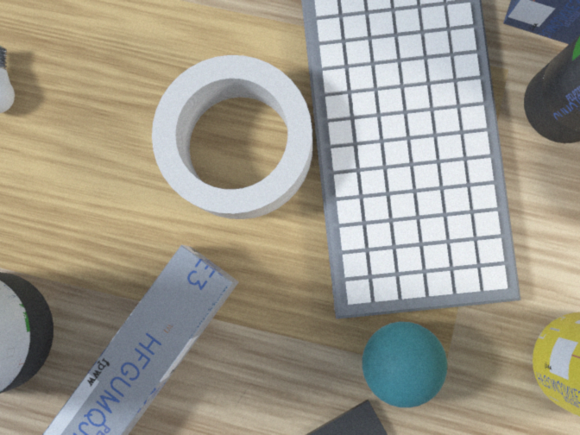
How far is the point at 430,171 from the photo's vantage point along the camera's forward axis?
462 mm

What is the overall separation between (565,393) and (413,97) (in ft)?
0.721

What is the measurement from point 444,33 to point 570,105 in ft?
0.355

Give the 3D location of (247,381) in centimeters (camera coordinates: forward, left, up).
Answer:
(47.2, 3.1, -11.8)

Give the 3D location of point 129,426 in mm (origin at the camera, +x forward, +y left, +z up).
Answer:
(443, 109, -142)

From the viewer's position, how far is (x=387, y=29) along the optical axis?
472 millimetres

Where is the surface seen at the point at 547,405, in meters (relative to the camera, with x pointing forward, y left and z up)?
(0.462, -0.182, -0.133)

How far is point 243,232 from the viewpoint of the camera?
48.1 cm

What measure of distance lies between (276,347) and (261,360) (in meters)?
0.015

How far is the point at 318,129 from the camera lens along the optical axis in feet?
1.546

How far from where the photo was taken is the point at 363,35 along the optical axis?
47.2 centimetres

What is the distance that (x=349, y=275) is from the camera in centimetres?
45.8

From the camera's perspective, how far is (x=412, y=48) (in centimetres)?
47.0

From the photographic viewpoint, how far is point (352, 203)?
463mm

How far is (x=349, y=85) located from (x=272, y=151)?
0.074 m

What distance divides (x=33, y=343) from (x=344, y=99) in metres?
0.275

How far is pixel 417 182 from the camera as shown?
0.462 meters

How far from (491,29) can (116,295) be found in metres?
0.340
